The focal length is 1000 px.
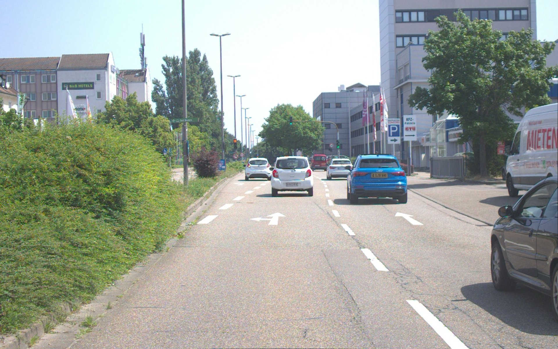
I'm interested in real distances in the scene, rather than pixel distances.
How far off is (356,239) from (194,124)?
63.8 ft

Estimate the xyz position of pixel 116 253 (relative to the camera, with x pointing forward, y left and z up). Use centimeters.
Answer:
(1090, 176, -90)

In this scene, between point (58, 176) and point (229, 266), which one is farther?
point (229, 266)

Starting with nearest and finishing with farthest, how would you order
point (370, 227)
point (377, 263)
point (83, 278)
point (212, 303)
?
point (83, 278)
point (212, 303)
point (377, 263)
point (370, 227)

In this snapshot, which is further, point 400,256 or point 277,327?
point 400,256

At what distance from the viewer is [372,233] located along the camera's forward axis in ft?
64.7

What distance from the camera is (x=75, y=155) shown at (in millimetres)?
12330

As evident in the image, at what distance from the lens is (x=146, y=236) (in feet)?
42.1

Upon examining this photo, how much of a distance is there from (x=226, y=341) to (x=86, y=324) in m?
1.42

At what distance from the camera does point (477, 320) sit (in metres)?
9.37

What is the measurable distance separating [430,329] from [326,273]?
14.1ft

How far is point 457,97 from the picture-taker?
45.4 metres

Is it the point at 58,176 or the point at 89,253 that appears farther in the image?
the point at 58,176

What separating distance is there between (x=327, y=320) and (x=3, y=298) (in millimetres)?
2971

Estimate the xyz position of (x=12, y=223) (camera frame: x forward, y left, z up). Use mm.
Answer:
(9902, 2636, -515)

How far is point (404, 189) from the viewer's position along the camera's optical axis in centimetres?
3082

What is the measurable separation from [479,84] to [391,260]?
3279 cm

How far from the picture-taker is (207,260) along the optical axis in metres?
14.5

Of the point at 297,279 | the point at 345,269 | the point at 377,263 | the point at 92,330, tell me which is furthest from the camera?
the point at 377,263

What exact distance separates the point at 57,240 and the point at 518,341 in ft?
14.4

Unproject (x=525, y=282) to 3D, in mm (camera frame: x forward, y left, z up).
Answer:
(10497, -2613, -1170)

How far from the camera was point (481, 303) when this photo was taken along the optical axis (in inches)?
414

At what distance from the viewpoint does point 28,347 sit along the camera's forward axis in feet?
25.2
